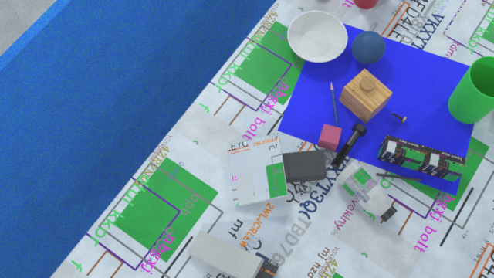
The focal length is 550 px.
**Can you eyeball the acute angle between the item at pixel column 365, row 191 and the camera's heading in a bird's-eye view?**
approx. 45°

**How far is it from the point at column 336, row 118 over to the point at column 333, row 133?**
approx. 54 mm

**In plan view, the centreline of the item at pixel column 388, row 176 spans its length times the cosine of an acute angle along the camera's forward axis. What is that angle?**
approx. 85°

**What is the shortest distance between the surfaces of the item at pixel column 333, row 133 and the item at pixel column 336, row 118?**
approx. 12 mm

